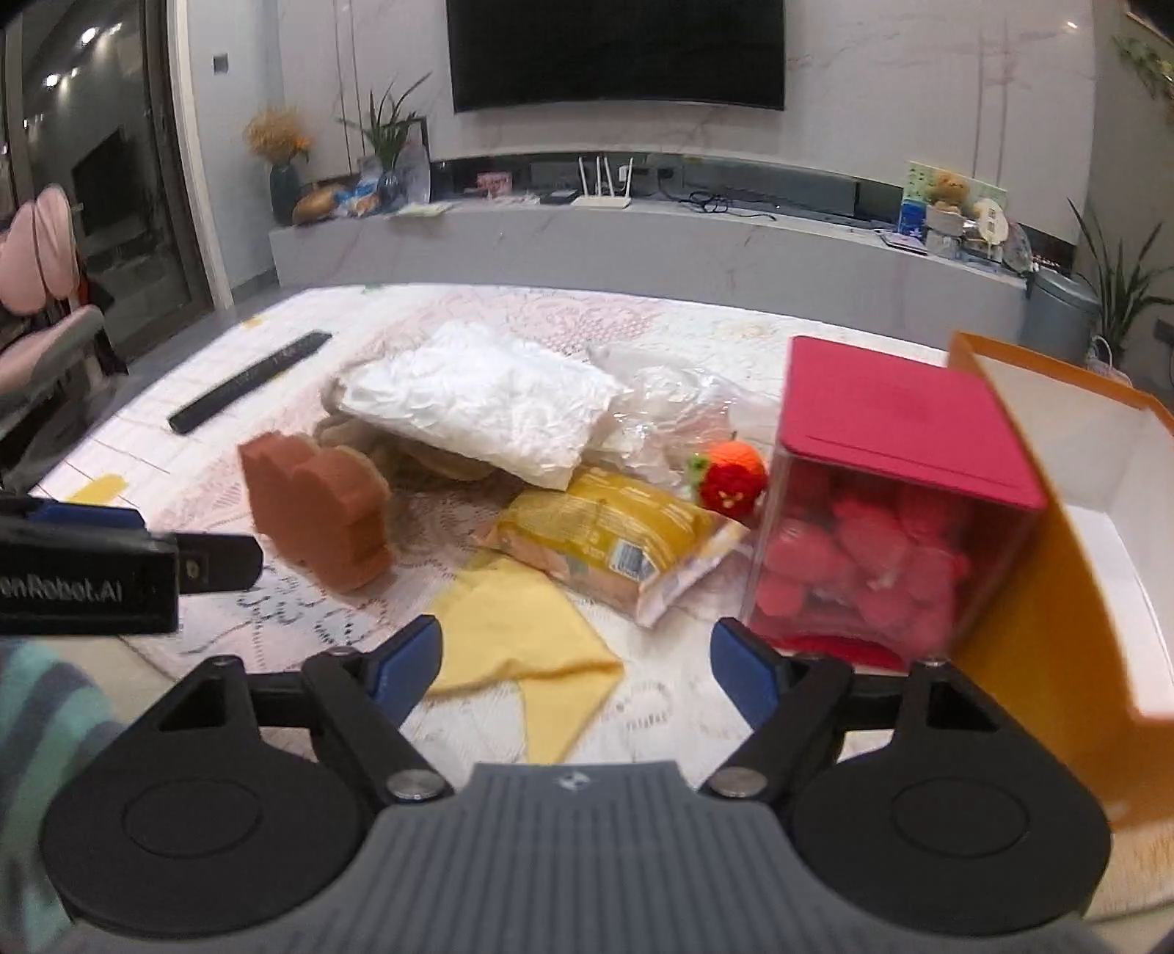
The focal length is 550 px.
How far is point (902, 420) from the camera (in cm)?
19.3
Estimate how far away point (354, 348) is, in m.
0.53
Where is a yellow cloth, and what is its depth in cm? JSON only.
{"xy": [507, 624], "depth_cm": 25.4}
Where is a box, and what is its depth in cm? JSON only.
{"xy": [886, 544], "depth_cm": 19.5}
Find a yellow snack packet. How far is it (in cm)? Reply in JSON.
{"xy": [621, 541], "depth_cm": 25.6}
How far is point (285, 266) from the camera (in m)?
2.07
